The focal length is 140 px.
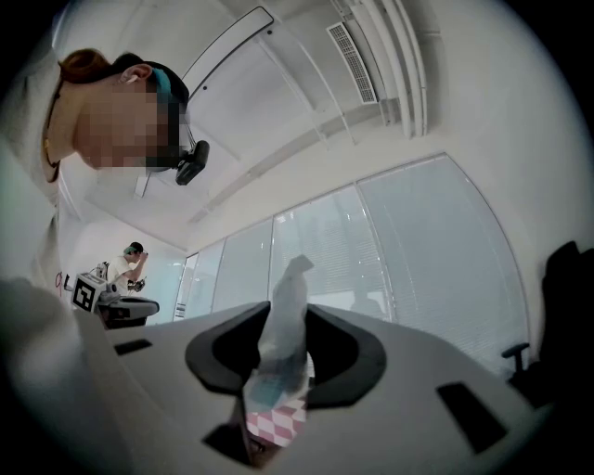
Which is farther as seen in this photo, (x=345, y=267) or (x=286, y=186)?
(x=286, y=186)

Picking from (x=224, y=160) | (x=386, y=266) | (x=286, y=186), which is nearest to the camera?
(x=386, y=266)

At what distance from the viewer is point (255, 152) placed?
211.4cm

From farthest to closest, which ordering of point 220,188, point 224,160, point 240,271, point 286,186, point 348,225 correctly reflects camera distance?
point 220,188, point 224,160, point 286,186, point 240,271, point 348,225

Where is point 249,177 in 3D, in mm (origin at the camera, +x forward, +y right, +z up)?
(2581, -834, 1166)

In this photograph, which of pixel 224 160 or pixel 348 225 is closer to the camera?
pixel 348 225

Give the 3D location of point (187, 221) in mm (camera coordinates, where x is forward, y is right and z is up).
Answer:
(3561, -3073, 456)

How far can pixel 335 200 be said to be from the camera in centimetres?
143.3

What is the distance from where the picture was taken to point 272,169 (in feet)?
8.096

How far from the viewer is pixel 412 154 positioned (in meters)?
1.090

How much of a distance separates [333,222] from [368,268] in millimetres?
556

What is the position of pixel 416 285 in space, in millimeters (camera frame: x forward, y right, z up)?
(756, 866, -338)

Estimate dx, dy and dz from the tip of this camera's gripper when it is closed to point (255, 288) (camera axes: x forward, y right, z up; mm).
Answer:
(1432, -406, -540)

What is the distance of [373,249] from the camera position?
1039mm

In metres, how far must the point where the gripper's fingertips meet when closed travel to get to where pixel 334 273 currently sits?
1.129

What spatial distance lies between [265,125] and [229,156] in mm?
839

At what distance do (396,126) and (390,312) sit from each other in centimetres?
217.0

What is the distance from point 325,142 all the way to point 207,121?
6.059 feet

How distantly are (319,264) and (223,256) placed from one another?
5.536 feet

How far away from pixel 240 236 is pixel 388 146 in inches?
93.26

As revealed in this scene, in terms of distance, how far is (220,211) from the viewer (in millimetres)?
3007

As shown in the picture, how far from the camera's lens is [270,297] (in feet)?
4.531

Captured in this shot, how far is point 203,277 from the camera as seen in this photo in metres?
2.333

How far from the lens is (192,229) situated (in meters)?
3.752

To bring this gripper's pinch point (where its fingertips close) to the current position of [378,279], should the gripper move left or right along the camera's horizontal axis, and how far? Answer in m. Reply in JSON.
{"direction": "right", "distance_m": 0.656}

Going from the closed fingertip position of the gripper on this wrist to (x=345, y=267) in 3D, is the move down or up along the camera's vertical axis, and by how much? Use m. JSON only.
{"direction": "down", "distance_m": 0.205}

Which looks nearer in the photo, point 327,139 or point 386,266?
point 386,266
